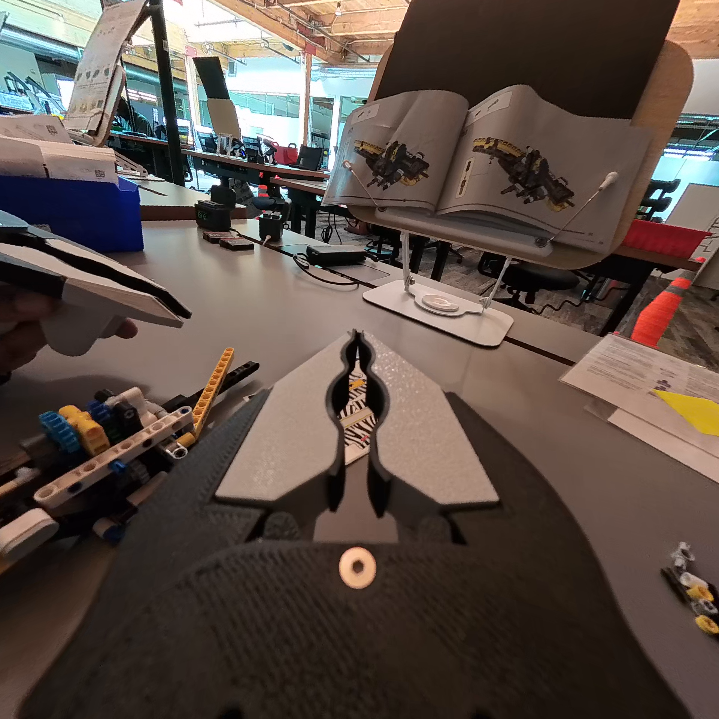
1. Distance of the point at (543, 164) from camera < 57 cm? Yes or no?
yes
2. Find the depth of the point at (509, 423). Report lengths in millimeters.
283 mm
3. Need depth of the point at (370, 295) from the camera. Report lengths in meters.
0.506 m
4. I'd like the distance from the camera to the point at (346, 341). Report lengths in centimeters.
12.2 cm
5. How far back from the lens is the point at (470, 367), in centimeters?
35.9 cm
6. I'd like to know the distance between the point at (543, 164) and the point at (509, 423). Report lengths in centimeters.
27.0 cm
